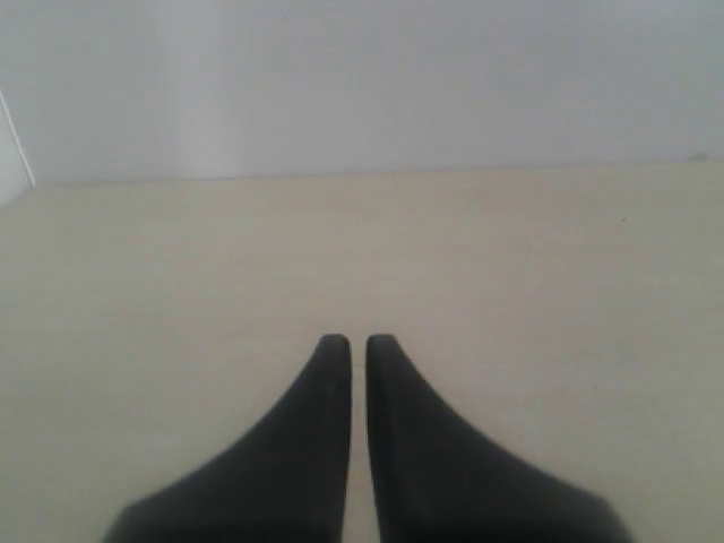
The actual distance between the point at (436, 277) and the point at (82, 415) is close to 0.285 m.
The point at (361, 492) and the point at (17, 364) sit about 0.276 m from each other.
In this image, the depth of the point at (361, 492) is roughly 0.309 m.
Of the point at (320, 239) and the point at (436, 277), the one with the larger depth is the point at (320, 239).
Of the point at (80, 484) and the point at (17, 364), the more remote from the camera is the point at (17, 364).
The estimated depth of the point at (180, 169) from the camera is 0.684 m.
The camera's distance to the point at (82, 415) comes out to 0.366 m.
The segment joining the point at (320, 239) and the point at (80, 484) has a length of 0.300 m.
